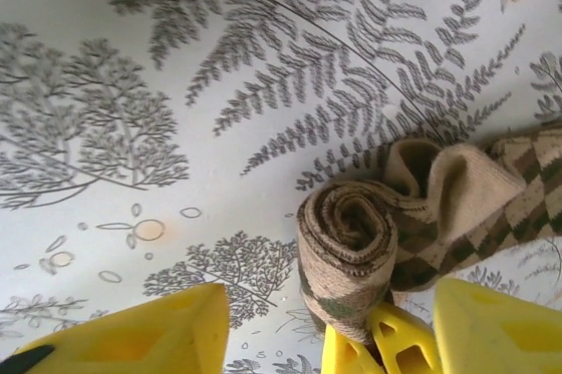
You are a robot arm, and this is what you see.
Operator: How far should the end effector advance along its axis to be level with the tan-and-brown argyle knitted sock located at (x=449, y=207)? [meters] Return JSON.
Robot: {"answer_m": 0.055}
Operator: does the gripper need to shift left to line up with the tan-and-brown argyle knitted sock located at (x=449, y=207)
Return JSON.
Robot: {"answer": false}
